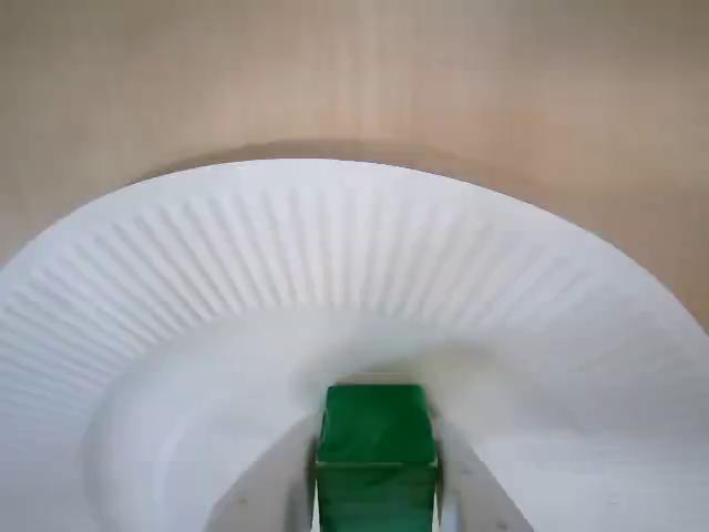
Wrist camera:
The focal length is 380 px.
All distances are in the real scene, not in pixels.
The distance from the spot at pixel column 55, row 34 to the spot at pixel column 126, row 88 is 2 centimetres.
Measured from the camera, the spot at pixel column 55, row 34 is 9 centimetres away.
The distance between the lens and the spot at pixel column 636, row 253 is 10 centimetres.
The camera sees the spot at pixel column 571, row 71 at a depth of 8 centimetres.
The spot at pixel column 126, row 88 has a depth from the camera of 9 centimetres.
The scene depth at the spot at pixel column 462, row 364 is 11 centimetres.
